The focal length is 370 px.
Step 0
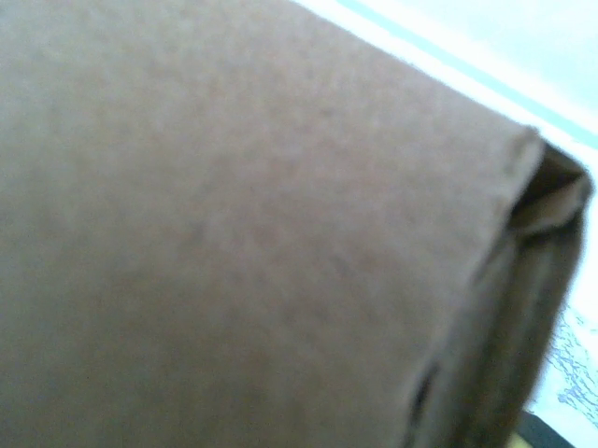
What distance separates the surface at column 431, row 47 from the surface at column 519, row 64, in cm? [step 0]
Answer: Measured point to point, the surface at column 431, row 47 and the surface at column 519, row 64 are 6.9cm apart.
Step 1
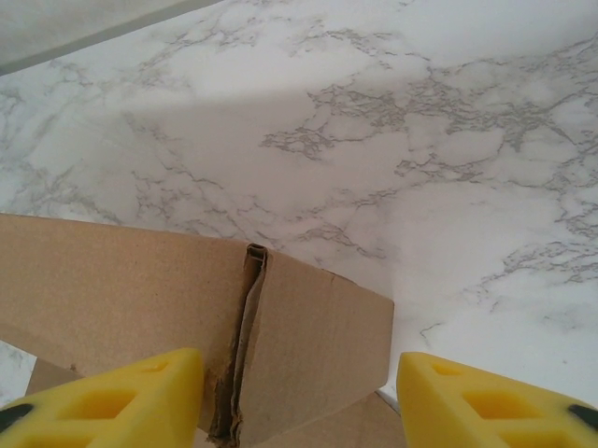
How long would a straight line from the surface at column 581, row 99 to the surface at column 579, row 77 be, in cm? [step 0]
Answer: Measured in 3D, the distance from the surface at column 581, row 99 to the surface at column 579, row 77 is 1.9cm.
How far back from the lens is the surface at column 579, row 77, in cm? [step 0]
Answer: The camera is separated from the surface at column 579, row 77 by 26.5cm.
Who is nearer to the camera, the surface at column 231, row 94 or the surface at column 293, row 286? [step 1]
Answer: Comparing the surface at column 231, row 94 and the surface at column 293, row 286, the smaller distance from the camera belongs to the surface at column 293, row 286.
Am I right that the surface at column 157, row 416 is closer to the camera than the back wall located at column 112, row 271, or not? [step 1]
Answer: Yes
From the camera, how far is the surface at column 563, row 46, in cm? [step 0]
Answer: The range from the camera to the surface at column 563, row 46 is 25.8cm.
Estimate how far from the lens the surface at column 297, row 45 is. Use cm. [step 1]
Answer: The photo places the surface at column 297, row 45 at a depth of 31.6cm.
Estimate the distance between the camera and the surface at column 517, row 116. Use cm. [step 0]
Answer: The surface at column 517, row 116 is at a depth of 25.9cm.
